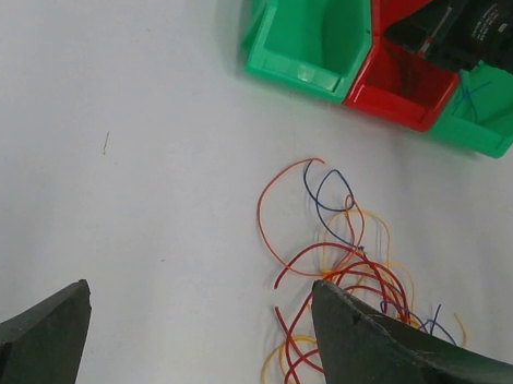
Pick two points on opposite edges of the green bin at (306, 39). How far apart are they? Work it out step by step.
Physical span ≈ 13.5 cm
Edges: (243, 38), (370, 38)
Apparent span = 370 - 243 = 127 px
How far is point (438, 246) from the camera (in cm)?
50.8
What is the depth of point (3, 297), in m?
0.340
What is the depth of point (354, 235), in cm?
47.0
